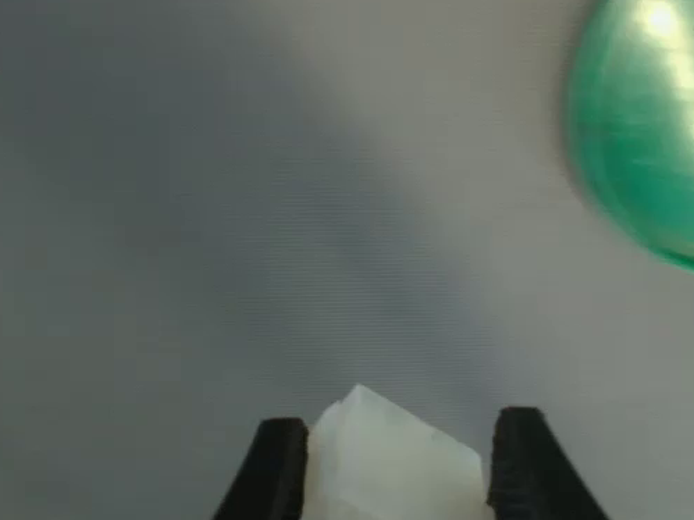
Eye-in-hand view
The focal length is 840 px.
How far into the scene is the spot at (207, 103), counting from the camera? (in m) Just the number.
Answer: 0.186
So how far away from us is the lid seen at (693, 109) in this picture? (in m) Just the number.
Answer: 0.188
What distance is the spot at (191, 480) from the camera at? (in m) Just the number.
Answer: 0.219
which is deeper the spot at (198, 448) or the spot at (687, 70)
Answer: spot at (198, 448)
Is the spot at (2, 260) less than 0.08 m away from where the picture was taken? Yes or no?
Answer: No.
